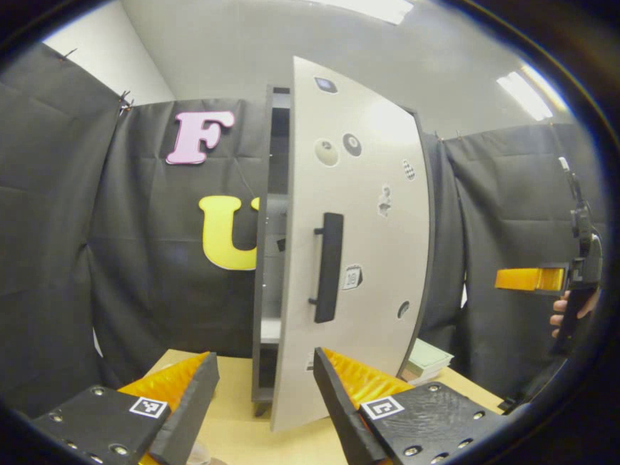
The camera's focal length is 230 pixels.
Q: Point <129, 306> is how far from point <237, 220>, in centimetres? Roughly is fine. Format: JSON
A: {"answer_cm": 63}
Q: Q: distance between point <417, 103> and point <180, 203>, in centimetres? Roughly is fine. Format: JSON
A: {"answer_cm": 157}
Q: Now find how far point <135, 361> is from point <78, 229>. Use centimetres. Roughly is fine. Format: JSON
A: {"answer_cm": 72}
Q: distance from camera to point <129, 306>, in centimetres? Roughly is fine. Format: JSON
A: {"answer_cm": 67}
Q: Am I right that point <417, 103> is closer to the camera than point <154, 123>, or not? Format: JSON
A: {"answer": false}
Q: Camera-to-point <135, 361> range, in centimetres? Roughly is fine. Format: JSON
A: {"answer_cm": 63}
